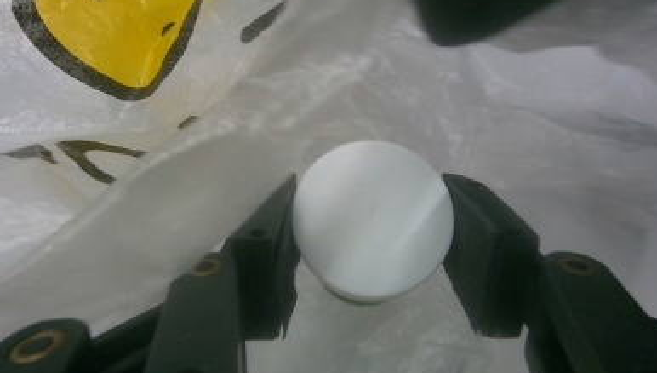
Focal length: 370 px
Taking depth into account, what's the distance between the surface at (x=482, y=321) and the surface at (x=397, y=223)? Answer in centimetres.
2.6 cm
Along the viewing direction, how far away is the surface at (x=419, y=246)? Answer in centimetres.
7.2 cm
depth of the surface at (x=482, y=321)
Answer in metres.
0.073 m
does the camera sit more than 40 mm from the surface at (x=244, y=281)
yes
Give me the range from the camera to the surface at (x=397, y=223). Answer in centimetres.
7.3 cm
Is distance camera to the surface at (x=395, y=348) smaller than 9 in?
yes
